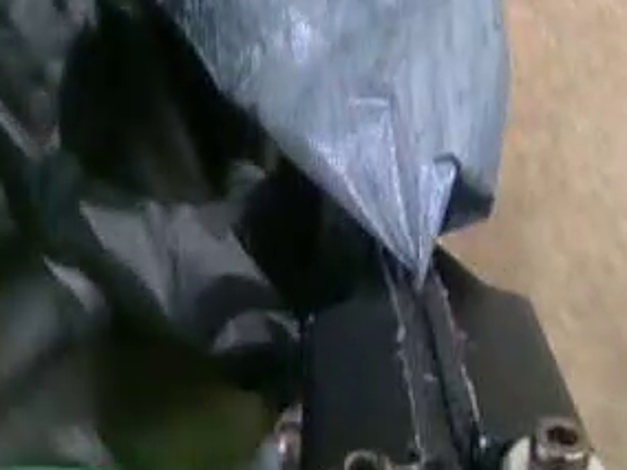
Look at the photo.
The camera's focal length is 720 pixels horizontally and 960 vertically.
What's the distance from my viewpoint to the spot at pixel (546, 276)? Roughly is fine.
47 centimeters
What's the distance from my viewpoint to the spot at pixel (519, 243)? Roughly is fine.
48 centimeters
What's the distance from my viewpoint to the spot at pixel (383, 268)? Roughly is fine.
13 centimeters
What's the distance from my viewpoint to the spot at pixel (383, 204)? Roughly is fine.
12 centimeters
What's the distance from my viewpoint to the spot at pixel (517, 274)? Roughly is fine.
47 centimeters
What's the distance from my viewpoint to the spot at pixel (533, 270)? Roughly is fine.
47 centimeters
